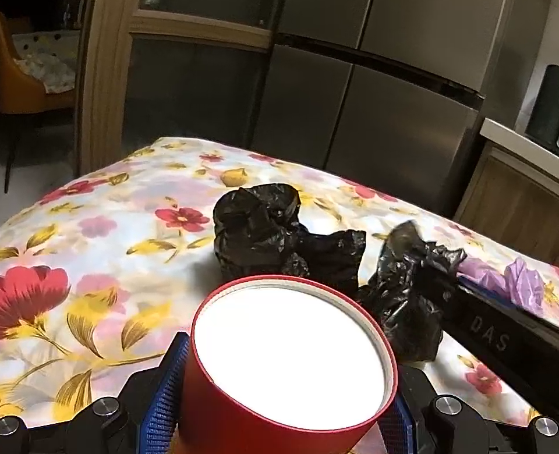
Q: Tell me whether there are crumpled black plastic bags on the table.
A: Yes, there are.
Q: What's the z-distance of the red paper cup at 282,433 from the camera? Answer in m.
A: 0.060 metres
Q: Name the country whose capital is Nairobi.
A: Kenya
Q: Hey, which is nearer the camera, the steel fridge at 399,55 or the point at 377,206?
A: the point at 377,206
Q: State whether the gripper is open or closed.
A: The gripper is open, with its fingers apart around the red object.
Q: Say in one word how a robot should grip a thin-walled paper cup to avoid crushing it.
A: Gently
